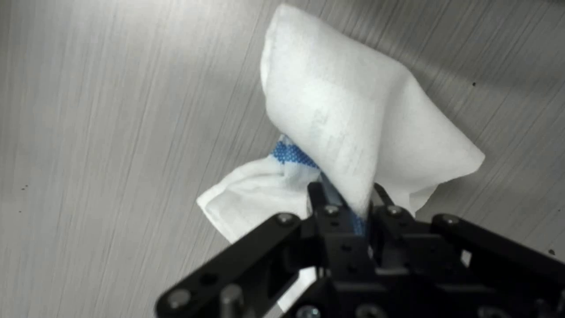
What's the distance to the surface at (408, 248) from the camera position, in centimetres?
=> I'd say 10.2 cm.
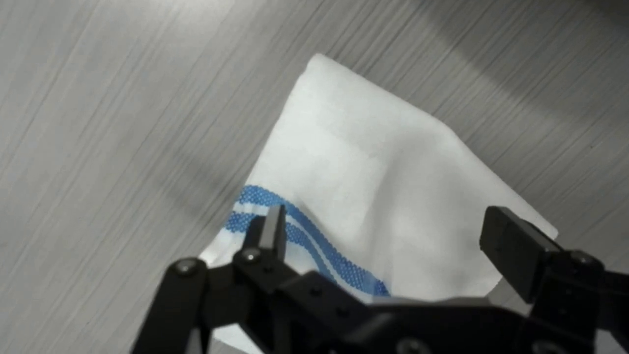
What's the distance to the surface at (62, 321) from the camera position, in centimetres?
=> I'd say 23.3 cm.
